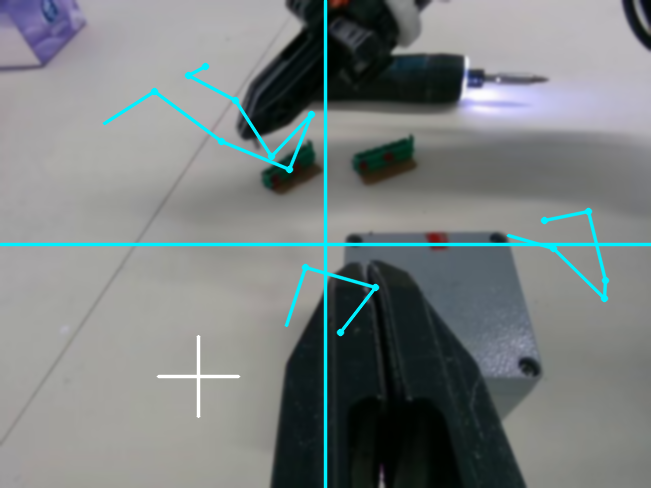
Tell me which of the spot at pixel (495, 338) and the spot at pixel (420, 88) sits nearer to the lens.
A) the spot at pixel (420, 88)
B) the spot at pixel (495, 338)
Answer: B
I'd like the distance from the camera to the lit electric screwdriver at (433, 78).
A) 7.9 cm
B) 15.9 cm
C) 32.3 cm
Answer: C
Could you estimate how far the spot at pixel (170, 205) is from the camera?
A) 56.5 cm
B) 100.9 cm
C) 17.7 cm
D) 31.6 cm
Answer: D
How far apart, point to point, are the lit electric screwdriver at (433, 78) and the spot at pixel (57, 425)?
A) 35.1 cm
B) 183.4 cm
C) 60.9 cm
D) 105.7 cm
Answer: A
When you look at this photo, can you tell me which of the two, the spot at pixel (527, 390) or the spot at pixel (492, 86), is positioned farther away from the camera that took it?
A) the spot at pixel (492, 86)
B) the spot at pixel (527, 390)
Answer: A
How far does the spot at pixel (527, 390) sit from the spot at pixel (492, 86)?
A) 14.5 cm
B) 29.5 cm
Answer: B
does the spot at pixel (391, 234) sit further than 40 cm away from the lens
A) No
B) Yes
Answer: A
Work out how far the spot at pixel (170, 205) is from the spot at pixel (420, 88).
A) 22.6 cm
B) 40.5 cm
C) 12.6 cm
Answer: A
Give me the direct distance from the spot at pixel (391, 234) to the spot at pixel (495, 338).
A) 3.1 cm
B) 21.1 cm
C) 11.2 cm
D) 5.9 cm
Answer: D
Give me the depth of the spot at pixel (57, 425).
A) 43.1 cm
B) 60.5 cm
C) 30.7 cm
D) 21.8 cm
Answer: D
